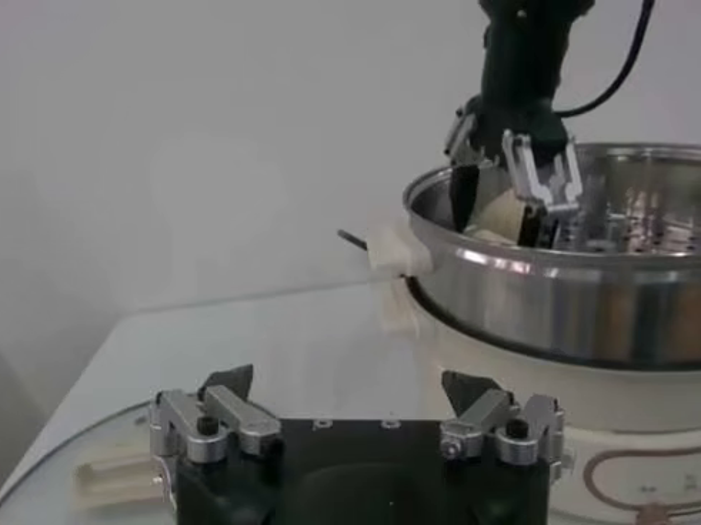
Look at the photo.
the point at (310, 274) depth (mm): 712
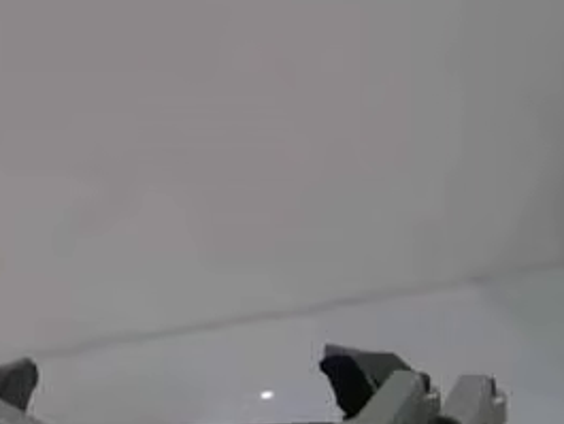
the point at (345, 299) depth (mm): 714
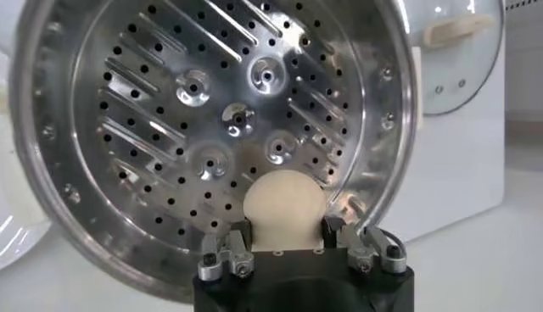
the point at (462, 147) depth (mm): 533
